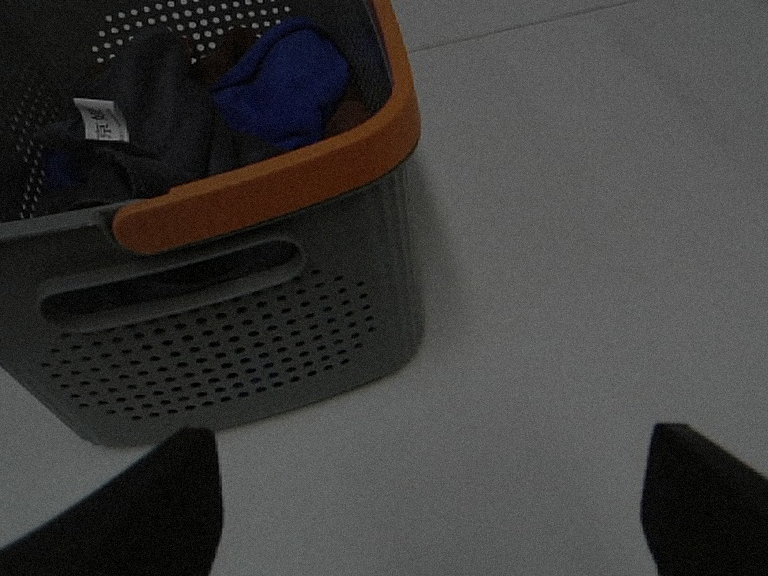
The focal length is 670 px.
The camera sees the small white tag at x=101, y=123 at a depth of 425 mm.
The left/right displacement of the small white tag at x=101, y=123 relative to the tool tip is 201 mm left.
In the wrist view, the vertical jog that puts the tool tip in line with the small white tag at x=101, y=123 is 23 mm up.
